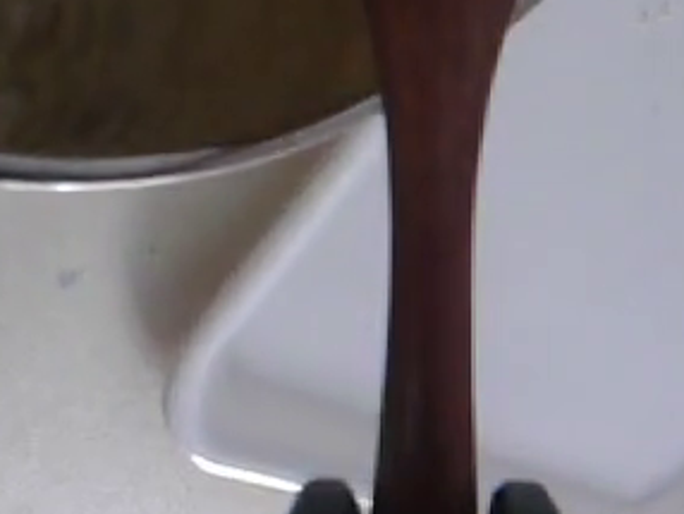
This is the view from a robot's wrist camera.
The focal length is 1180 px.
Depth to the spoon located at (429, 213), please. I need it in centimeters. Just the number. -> 10.2
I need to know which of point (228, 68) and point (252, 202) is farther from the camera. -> point (252, 202)
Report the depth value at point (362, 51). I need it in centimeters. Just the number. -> 14.2
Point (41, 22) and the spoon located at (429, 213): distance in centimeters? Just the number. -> 5.9
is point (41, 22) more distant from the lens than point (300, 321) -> Nope.
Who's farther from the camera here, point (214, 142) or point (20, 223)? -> point (20, 223)
